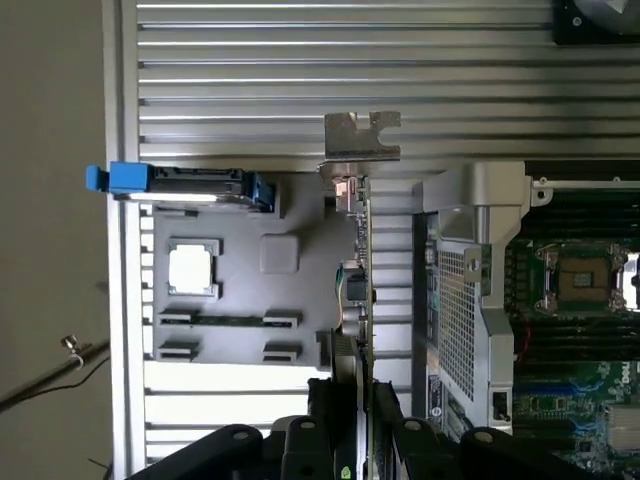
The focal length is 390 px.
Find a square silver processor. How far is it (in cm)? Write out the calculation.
Location: (190, 255)
Edge pixels: (193, 294), (195, 240)
Apparent span = √((195 − 193)² + (294 − 240)²) = 54 px
Actual span ≈ 5.7 cm
Depth = focal length × actual span / apparent span = 390 × 5.7 / 54 = 41.2 cm
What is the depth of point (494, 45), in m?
0.43
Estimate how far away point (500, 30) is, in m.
0.43
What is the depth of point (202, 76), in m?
0.43
